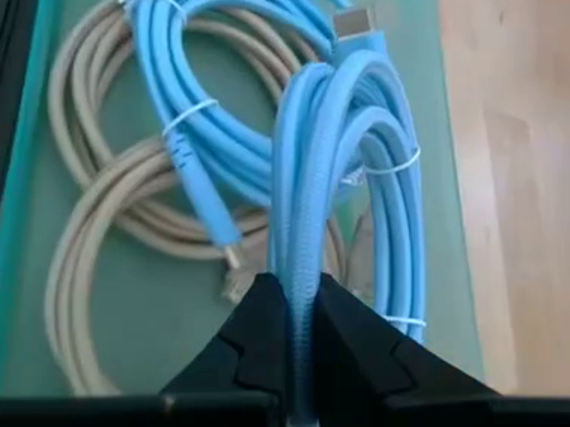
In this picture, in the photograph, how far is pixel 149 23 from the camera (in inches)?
7.49

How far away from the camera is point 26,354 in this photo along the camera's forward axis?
0.181 meters

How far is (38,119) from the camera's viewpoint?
0.202 meters

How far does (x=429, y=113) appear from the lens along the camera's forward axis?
0.352 m

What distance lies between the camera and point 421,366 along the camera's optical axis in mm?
68

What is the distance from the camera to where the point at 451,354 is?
0.994 ft

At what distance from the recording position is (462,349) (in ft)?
1.012

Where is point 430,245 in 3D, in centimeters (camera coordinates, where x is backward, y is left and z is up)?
(-31.6, -9.1, -2.0)

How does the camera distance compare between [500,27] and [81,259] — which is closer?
[81,259]

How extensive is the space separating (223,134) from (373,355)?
0.128m

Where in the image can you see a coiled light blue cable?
[190,66]

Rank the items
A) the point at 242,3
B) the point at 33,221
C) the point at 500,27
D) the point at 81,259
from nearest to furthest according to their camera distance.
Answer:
the point at 81,259
the point at 33,221
the point at 242,3
the point at 500,27

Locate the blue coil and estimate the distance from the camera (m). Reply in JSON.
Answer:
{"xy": [300, 239], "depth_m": 0.098}

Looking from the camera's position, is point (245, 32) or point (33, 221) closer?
point (33, 221)

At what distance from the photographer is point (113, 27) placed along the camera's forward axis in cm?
21.3

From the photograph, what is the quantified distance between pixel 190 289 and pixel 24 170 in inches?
3.39

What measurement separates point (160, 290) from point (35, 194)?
66 mm

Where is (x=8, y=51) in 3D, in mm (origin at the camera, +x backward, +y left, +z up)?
(-158, 95, 55)

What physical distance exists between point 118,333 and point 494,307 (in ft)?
0.817
